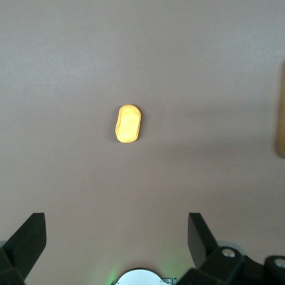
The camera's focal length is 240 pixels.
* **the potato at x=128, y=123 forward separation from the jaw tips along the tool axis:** 0.422 metres
